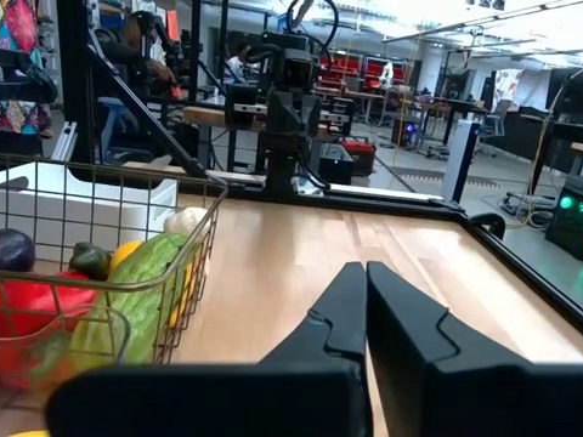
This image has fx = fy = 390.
Checking: how far is the spot at pixel (69, 361) from the spot at pixel (75, 191)? I need it in centimeters. Leave out the unit.
Answer:
28.3
Who is nearer to the camera, the spot at pixel (259, 233) or the spot at pixel (491, 179)?
Answer:
spot at pixel (259, 233)
What distance separates the spot at pixel (90, 306) from the spot at pixel (571, 40)? I need it in centimeters. Leave out the unit.
Answer:
600.7
How far does the spot at pixel (75, 191) lie from the point of view of this shot? I need it in centimeters. Leave out the unit.
Answer:
49.9
The spot at pixel (90, 306) closer than the spot at pixel (467, 66)?
Answer:
Yep.
How far are the spot at pixel (491, 179) and the spot at pixel (467, 66) from each other? I need it in centimeters. Leave out the unit.
Answer:
148.1
